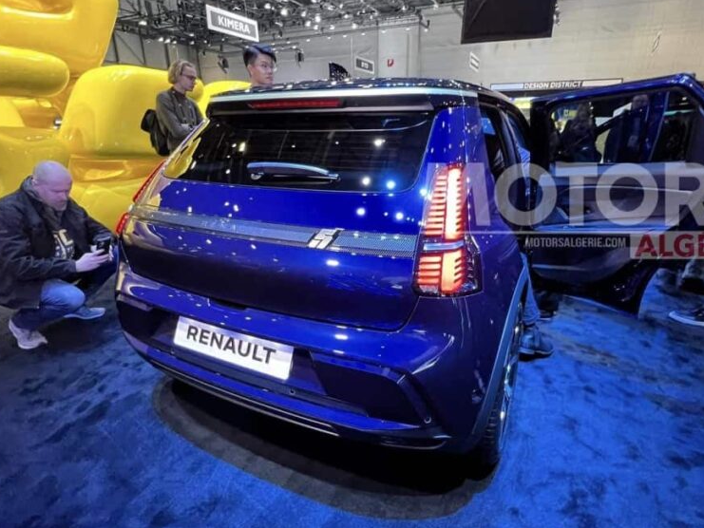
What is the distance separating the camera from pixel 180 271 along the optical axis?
1444 mm

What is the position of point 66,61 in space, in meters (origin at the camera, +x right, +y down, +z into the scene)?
(-3.23, -2.31, 4.89)

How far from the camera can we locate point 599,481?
1.52 m

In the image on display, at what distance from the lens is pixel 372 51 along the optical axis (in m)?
16.6

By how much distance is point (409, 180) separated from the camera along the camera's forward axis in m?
1.21

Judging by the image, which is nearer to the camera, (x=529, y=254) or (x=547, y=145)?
(x=529, y=254)

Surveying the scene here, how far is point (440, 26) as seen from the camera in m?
15.0

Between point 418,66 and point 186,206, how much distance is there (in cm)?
1649

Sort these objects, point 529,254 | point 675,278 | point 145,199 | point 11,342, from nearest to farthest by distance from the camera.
point 145,199 → point 529,254 → point 11,342 → point 675,278

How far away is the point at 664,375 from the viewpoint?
7.36 ft

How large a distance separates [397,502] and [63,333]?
239 centimetres

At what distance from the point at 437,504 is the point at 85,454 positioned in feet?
4.65

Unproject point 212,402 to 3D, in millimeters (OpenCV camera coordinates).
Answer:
(-660, 661, 2001)

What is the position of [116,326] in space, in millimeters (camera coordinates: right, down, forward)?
(-1553, 413, 2829)

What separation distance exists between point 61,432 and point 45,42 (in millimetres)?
4572

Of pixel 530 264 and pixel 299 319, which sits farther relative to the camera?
pixel 530 264

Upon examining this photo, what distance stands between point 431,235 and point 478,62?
15.7m

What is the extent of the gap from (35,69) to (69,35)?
170cm

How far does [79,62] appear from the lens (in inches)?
197

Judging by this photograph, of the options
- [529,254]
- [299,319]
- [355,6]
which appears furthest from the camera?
[355,6]

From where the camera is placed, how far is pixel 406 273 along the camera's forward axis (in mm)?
1103

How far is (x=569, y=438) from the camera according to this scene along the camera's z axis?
1748 mm
